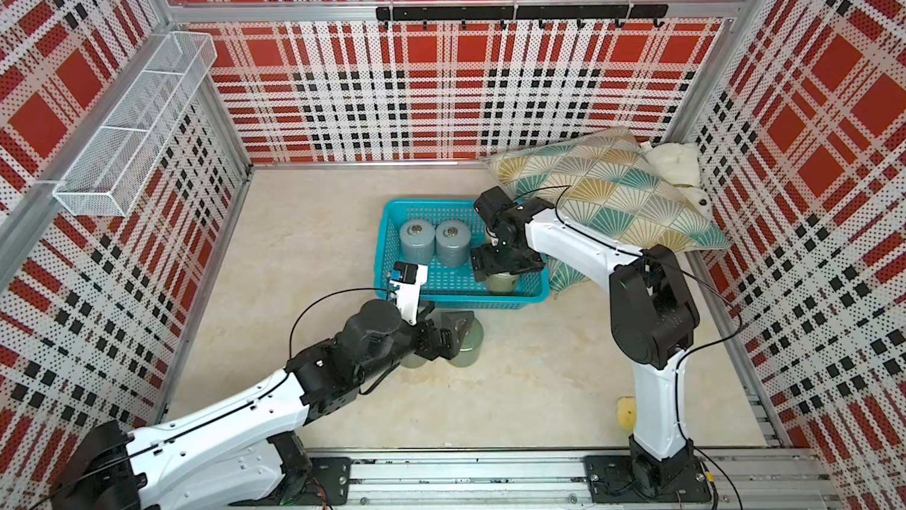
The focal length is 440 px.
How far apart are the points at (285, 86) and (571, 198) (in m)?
0.737
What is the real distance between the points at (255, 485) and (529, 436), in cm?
46.2
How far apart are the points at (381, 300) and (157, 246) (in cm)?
58.3
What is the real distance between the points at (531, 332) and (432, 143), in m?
0.589
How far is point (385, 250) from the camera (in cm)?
95.7
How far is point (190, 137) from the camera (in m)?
1.033
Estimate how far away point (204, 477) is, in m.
0.537
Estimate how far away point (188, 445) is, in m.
0.452
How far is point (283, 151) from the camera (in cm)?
126.5
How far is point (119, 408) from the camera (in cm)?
78.7
